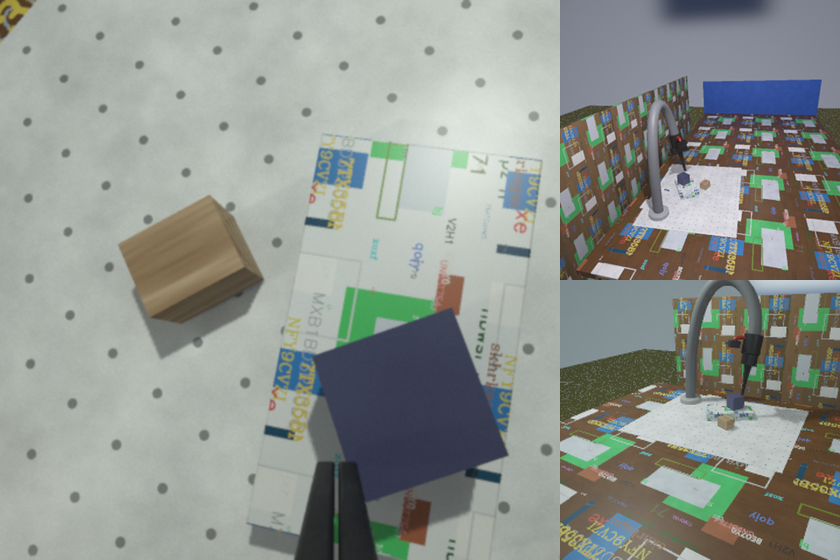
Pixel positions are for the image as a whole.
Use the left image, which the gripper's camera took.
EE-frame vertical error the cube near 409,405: Up: 1.7 cm.
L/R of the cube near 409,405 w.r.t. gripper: Right.
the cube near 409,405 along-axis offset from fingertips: 0.7 cm.
